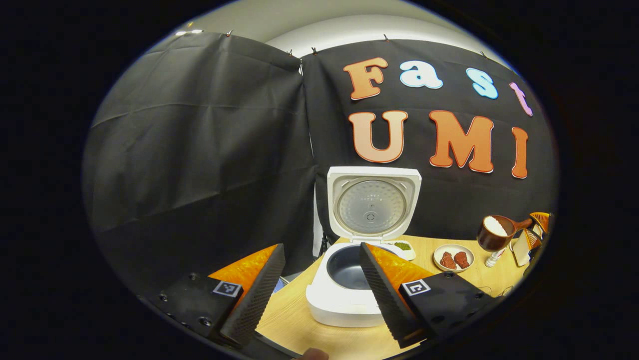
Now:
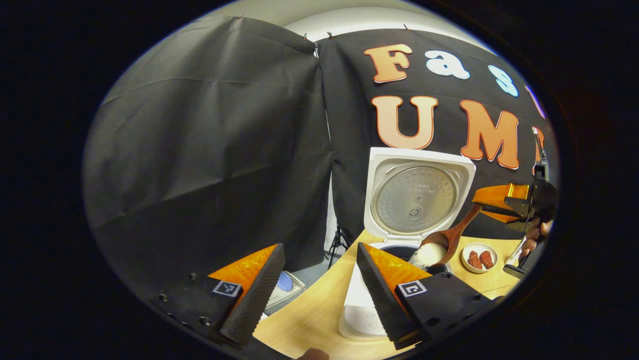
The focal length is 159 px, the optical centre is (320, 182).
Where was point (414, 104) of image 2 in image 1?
[386, 119]
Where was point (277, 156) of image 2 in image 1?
[264, 171]
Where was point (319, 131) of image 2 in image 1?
[302, 147]
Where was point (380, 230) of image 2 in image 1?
[345, 232]
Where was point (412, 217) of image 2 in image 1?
[369, 221]
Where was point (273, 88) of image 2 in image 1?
[259, 111]
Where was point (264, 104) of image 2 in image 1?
[252, 126]
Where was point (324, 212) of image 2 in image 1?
[310, 220]
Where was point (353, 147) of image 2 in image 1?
[333, 160]
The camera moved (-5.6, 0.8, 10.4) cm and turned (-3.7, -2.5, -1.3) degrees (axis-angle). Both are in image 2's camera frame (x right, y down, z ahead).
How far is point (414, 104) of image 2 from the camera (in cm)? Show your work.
Match in image 1: (386, 119)
Lens distortion: too large to triangulate
Depth ~ 55.9 cm
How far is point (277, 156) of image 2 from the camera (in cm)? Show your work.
Match in image 1: (264, 171)
Lens distortion: small
Corrected for the turn = (264, 171) rotated by (3.7, 2.5, 1.3) degrees = (272, 160)
Disparity in x = 272 - 277 = -5 px, too small to triangulate
Depth ~ 62.3 cm
